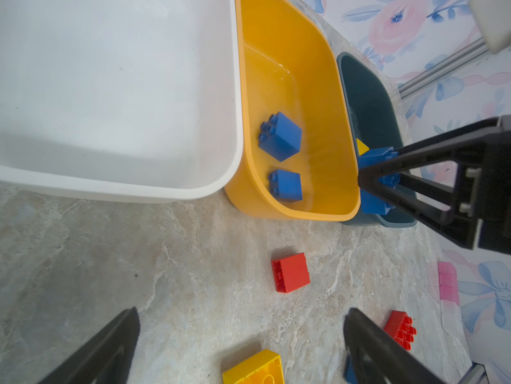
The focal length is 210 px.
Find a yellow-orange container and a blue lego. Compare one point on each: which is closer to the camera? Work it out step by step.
Yellow-orange container: pixel (289, 75), depth ≈ 32.6 cm
Blue lego: pixel (281, 132), depth ≈ 24.0 cm
Depths: 24.0 < 32.6
Closer to the camera: blue lego
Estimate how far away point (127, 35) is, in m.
0.199
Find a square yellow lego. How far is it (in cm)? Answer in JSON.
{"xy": [259, 370], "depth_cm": 17.5}
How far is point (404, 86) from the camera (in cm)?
69.3
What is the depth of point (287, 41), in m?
0.291
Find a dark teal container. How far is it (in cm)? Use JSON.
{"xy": [374, 127], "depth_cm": 39.4}
